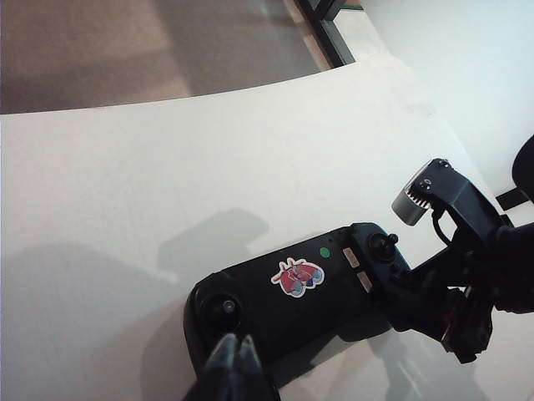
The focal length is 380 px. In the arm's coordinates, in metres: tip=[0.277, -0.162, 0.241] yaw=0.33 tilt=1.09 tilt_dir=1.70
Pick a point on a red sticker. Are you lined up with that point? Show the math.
Red sticker: at (297, 276)
Where the gripper would land if lowered straight down: below the picture
Offset right in the picture: about 0.106 m
Offset up in the picture: about 0.100 m
Picture right, in the arm's axes = (cos(yaw), sin(yaw)) = (cos(0.33), sin(0.33)) = (0.946, 0.324)
Picture up, in the arm's axes = (-sin(yaw), cos(yaw)) = (-0.324, 0.946)
Move = offset right * picture right + offset up * picture up = 0.106 * (0.946, 0.324) + 0.100 * (-0.324, 0.946) = (0.068, 0.129) m
New position = tip + move = (0.277, -0.162) + (0.068, 0.129) = (0.345, -0.033) m
Distance to move = sqrt(0.068^2 + 0.129^2) = 0.146 m
Lined up (within 0.02 m)? 0.146 >= 0.02, so no
